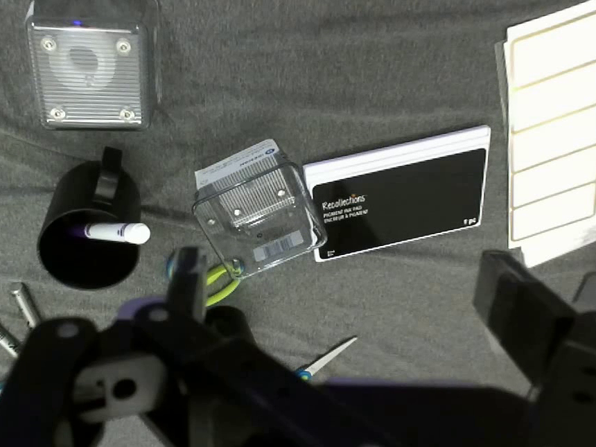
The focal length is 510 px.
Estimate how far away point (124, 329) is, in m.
0.117
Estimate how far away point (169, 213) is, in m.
0.542
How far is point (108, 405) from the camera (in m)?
0.113
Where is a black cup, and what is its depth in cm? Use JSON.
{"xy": [86, 195], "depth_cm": 42.8}
